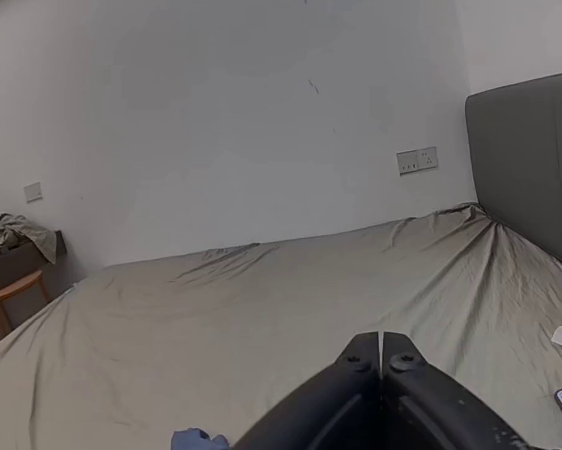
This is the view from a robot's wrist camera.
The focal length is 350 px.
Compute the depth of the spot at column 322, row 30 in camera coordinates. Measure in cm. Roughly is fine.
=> 134 cm or so.
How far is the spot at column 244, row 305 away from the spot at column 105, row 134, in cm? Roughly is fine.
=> Approximately 122 cm.
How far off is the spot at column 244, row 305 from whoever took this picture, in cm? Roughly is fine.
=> About 106 cm.
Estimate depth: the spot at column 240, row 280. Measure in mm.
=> Roughly 1268 mm from the viewpoint.
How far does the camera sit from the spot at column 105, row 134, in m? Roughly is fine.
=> Roughly 1.68 m.
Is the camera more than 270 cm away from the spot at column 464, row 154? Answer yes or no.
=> No.
